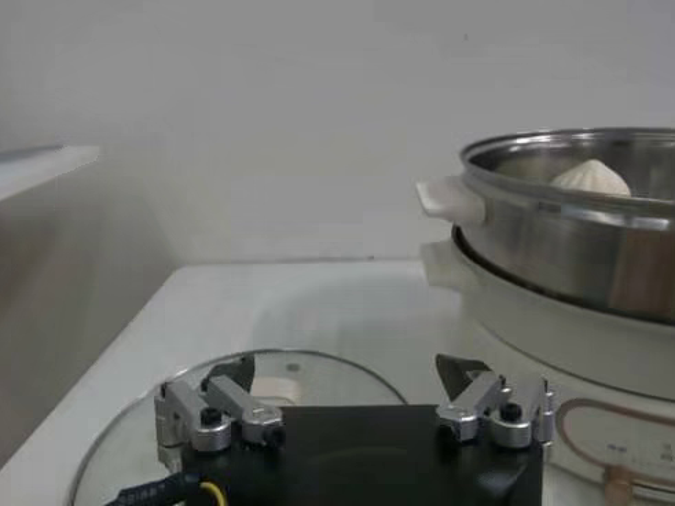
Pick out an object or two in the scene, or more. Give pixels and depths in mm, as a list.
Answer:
- cover (333, 378): 455 mm
- steamer (622, 234): 259 mm

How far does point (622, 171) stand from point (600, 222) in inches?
9.63

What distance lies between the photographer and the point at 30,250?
2.447 feet

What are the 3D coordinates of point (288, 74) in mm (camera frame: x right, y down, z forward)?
(-70, -250, 633)

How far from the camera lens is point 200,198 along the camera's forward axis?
70.8cm

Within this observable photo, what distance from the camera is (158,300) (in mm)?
637

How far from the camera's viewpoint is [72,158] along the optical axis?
0.536 m

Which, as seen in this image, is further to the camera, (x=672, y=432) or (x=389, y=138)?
(x=389, y=138)

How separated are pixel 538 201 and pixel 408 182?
40.8 centimetres

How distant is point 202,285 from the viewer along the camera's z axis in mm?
674

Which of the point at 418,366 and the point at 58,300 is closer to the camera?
the point at 418,366

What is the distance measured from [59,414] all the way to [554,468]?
1.450 feet

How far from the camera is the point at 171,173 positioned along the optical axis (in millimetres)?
693

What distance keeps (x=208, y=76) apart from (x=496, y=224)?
0.486 m

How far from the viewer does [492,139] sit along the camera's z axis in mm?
448

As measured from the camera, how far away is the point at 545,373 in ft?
1.060

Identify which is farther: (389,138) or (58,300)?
(58,300)

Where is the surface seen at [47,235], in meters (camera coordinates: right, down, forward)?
(-0.486, -0.029, 0.736)
